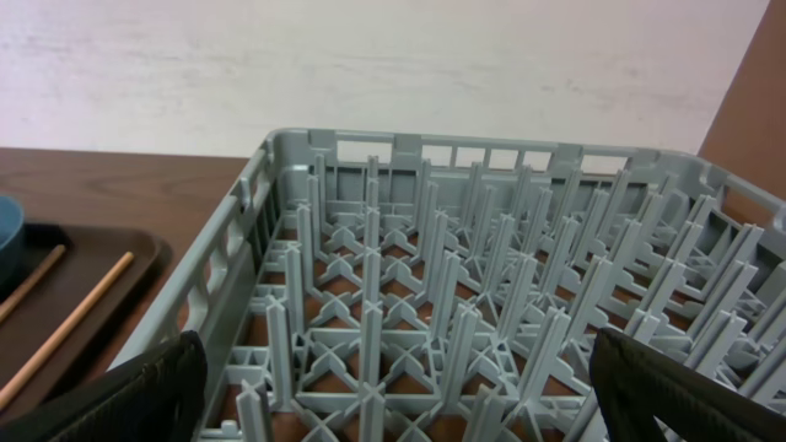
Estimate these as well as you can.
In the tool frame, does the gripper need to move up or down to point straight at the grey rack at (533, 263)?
down
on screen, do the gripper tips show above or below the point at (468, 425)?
above
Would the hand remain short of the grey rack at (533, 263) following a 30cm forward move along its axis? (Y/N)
N
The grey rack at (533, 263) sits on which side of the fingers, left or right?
right
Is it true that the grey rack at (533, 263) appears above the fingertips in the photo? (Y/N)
Y
